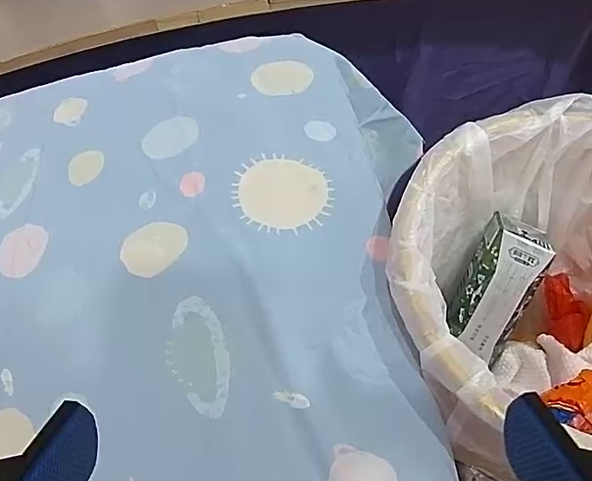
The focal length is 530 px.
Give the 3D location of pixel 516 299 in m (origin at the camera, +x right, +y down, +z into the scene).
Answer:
(0.162, 0.043, 0.368)

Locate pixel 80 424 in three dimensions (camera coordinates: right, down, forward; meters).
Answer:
(-0.046, 0.039, 0.101)

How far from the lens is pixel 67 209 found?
1.225ft

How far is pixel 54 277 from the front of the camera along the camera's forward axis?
0.334m

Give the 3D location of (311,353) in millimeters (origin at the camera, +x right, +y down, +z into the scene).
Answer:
(8, 61, 284)

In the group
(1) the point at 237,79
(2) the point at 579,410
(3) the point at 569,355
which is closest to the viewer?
(2) the point at 579,410

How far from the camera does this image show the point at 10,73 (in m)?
0.510

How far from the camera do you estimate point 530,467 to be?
0.094 metres

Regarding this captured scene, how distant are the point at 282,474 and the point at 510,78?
62.8 cm

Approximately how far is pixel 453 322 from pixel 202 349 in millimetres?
202

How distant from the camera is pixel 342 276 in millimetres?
314

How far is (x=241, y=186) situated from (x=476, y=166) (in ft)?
0.526

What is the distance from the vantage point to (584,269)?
0.414 meters

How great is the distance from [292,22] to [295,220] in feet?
0.914

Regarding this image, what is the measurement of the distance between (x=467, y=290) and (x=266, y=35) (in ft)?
1.061

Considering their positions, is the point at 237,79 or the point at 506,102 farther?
the point at 506,102

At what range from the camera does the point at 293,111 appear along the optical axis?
413 millimetres

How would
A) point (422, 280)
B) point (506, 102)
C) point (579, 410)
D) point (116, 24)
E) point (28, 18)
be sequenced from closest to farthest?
point (422, 280), point (579, 410), point (116, 24), point (28, 18), point (506, 102)

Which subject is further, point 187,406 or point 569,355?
point 569,355

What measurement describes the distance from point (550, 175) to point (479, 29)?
341 mm

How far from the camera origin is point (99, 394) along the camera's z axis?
278 mm

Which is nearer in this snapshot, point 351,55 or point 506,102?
point 351,55

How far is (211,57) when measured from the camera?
0.478 meters
